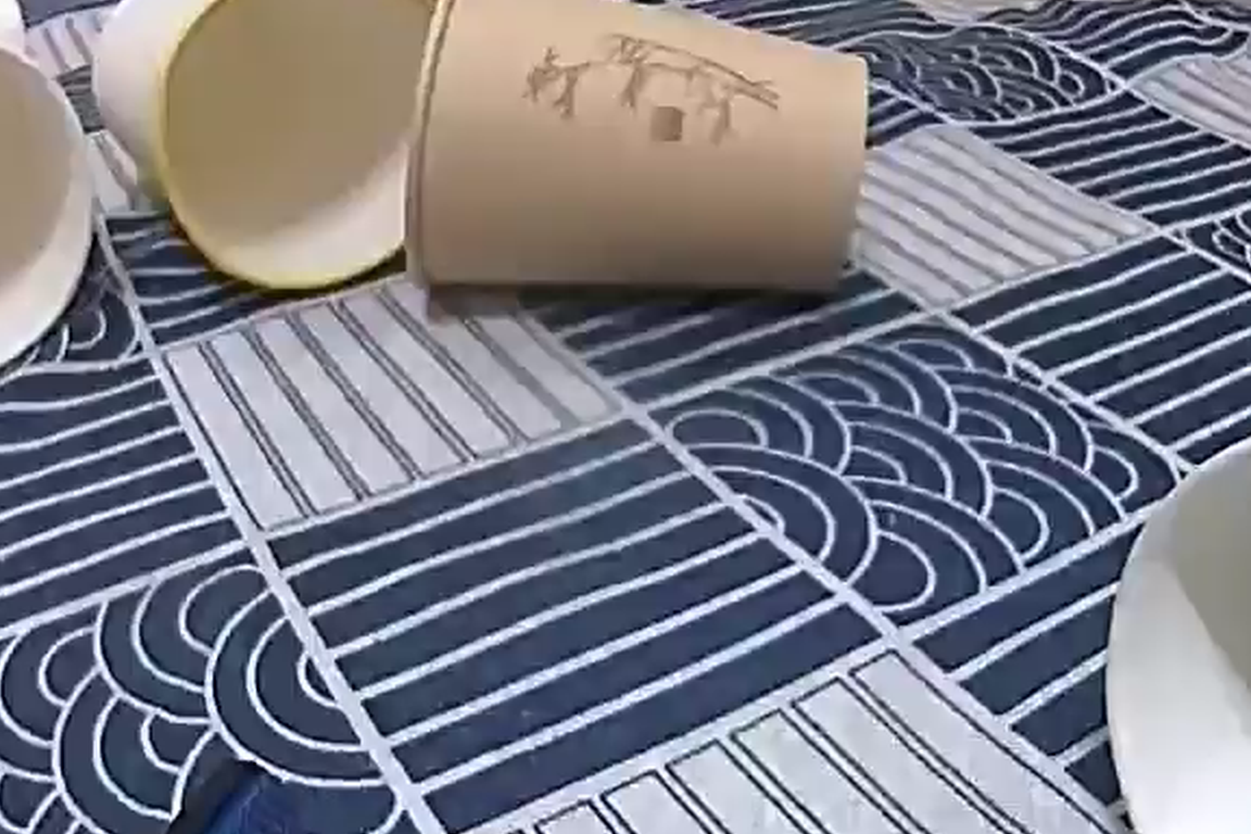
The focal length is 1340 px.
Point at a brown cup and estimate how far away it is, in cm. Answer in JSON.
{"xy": [594, 142], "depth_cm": 24.5}
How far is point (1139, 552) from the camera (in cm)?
15.2
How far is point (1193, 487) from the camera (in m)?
0.143
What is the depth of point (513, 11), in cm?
24.6
